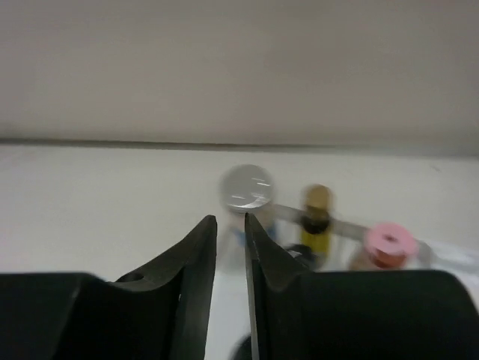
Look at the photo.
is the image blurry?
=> Yes, the photo is noticeably blurry.
How far should the end effector advance along its axis to be level with the condiment bottles at (317, 214)?
=> 3.4 inches
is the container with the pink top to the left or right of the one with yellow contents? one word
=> right
Is the tool tip left of the condiment bottles at (317, 214)?
=> yes
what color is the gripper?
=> black
